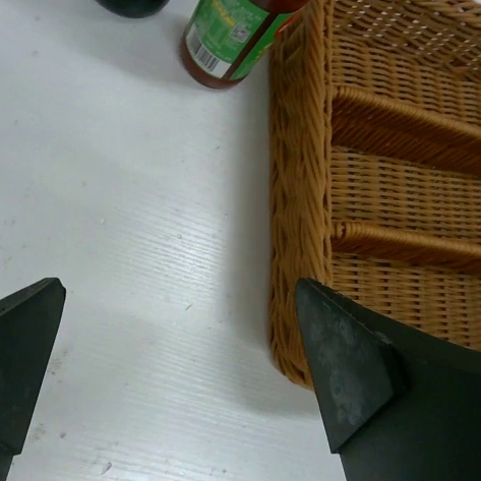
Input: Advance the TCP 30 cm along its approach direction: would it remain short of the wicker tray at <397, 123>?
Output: No.
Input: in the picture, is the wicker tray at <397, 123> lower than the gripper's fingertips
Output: No.
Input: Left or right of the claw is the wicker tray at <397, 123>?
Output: Going by the photo, right.
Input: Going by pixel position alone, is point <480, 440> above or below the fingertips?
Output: Point <480, 440> appears below the fingertips in the 2D image.
